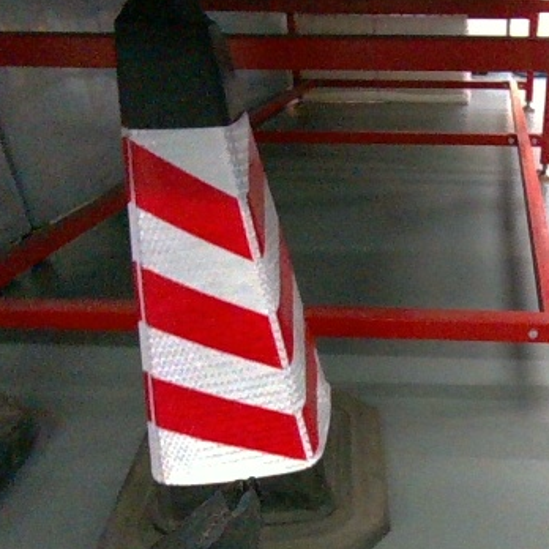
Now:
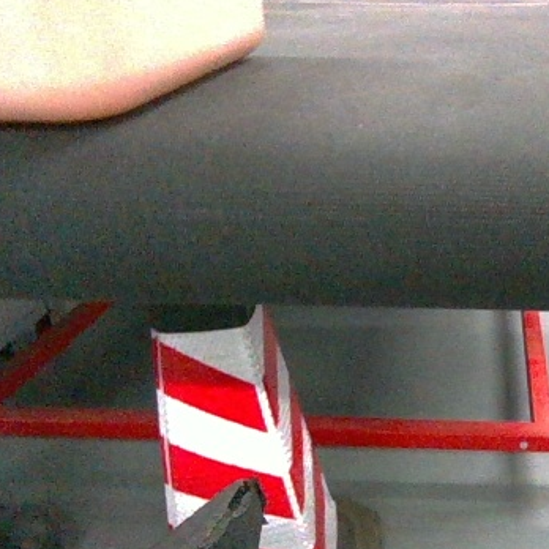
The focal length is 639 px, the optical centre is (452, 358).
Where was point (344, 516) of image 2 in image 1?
[340, 408]
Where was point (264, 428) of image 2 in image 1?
[248, 254]
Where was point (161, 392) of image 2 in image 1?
[134, 206]
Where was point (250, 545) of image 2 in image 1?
on the gripper
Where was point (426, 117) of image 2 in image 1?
out of view
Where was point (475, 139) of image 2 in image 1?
out of view
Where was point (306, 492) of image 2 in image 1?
[296, 344]
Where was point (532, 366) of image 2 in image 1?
[541, 268]
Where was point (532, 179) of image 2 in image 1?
out of view
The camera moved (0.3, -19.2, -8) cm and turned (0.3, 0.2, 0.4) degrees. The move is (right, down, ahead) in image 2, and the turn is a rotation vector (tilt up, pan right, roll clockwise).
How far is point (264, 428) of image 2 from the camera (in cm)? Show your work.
In image 1: (248, 254)
Lens distortion: small
Without the rotation = (248, 254) rotated by (-0.3, -0.2, -0.4) degrees = (245, 259)
Disparity in y = 259 - 428 = -169 px
Pixels from centre = 259 - 358 = -99 px
Depth = (focal length * move down - pixels from centre * move ahead) / disparity = (639 * (-19.2) - (-99) * (-8)) / (-169) = (-12268.8 - 792) / (-169) = -13060.8 / (-169) = 77.3 cm
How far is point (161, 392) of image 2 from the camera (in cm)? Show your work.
In image 1: (134, 206)
Lens distortion: small
Without the rotation = (134, 206) rotated by (-0.3, -0.2, -0.4) degrees = (131, 211)
Disparity in y = 211 - 392 = -181 px
Pixels from centre = 211 - 358 = -147 px
Depth = (focal length * move down - pixels from centre * move ahead) / disparity = (639 * (-19.2) - (-147) * (-8)) / (-181) = (-12268.8 - 1176) / (-181) = -13444.8 / (-181) = 74.3 cm
